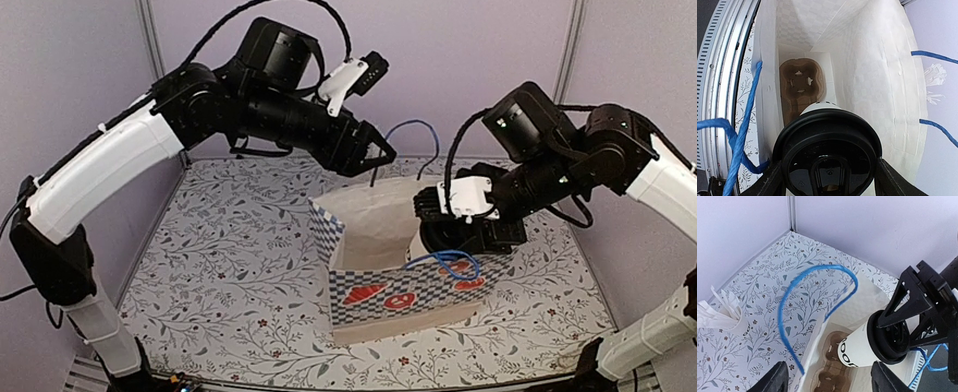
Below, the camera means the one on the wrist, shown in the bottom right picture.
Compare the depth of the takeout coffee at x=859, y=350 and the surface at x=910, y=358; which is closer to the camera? The takeout coffee at x=859, y=350
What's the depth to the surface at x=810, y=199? Roughly 62.9 centimeters
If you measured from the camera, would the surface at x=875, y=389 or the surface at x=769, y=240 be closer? The surface at x=875, y=389
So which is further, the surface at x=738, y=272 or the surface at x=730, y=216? The surface at x=738, y=272
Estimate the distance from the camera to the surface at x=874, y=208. Roughly 52.2 centimeters
